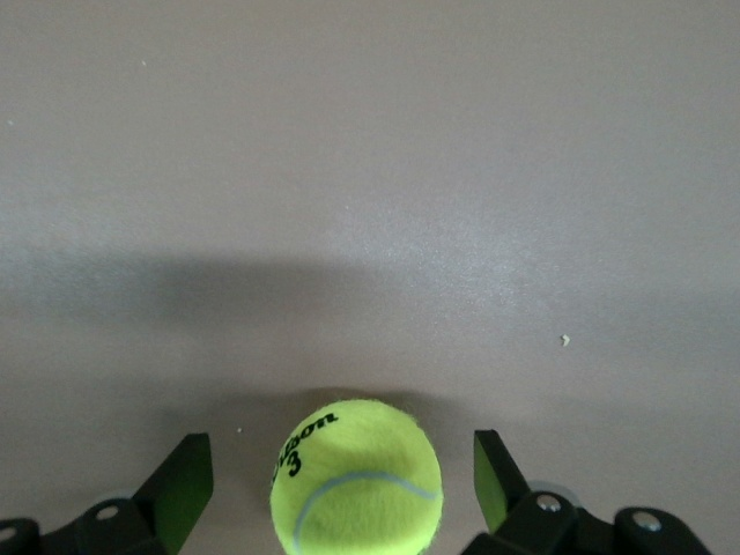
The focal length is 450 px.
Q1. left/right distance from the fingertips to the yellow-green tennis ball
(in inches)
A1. right: 0.2 in

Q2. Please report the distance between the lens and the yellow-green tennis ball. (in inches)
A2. approximately 6.1 in

